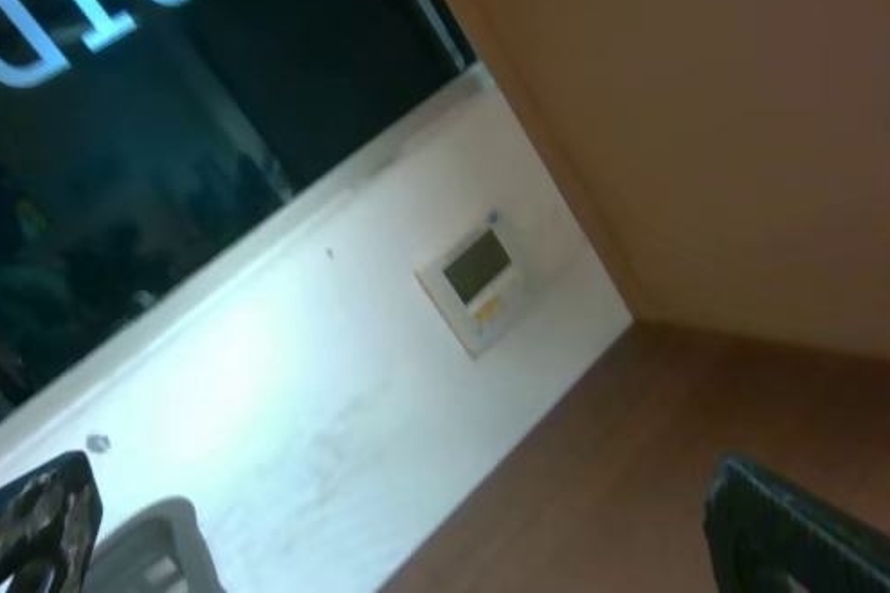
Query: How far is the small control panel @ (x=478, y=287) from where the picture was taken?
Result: 26.4 inches.
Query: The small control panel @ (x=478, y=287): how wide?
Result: 4.7 inches.
